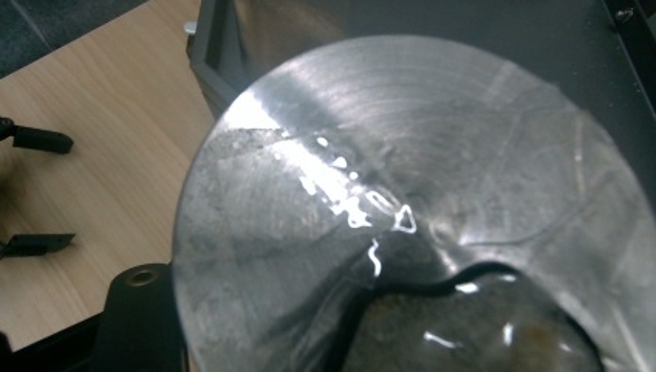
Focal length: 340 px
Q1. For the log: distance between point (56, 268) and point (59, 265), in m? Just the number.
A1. 0.003

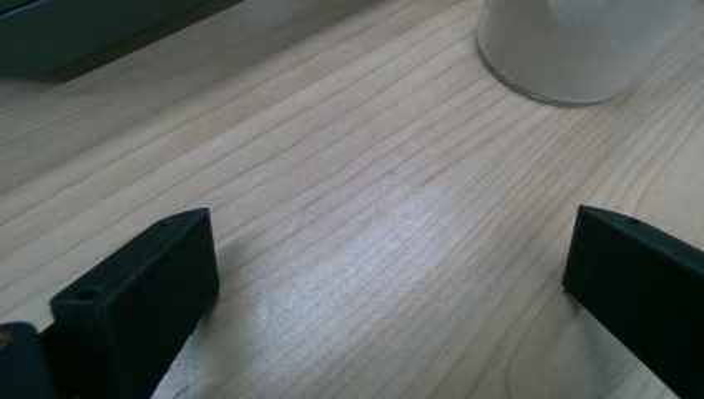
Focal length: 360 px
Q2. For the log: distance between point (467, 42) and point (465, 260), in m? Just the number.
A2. 0.090

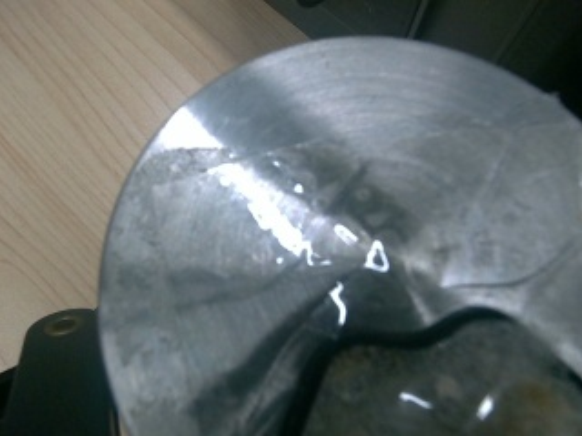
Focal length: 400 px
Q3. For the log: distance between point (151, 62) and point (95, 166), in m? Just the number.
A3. 0.059

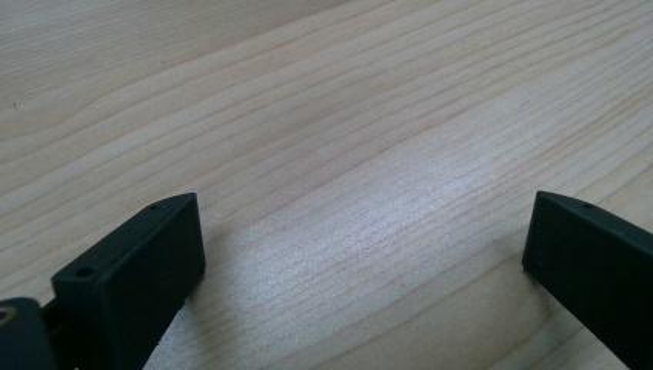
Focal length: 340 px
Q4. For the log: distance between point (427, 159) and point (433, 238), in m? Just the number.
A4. 0.036

